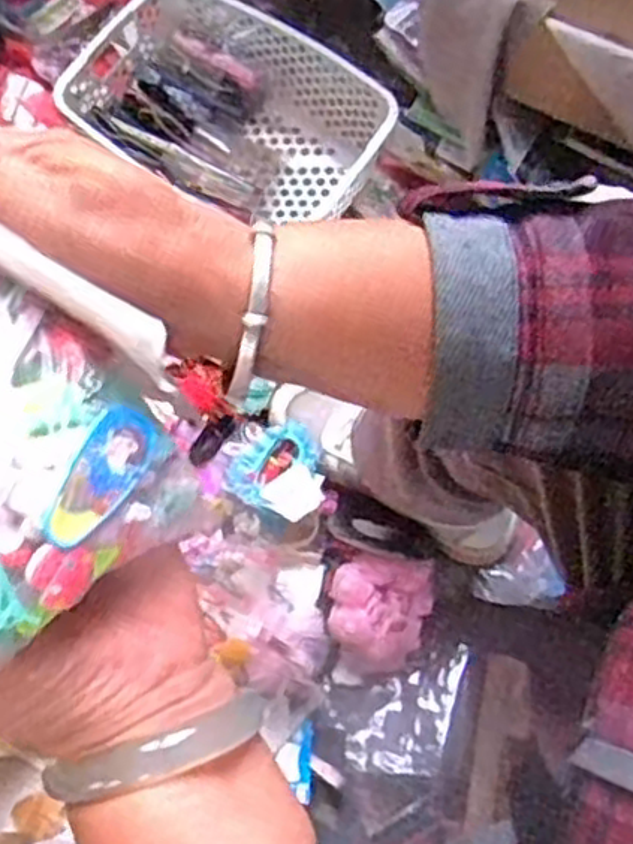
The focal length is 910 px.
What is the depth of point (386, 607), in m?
0.75
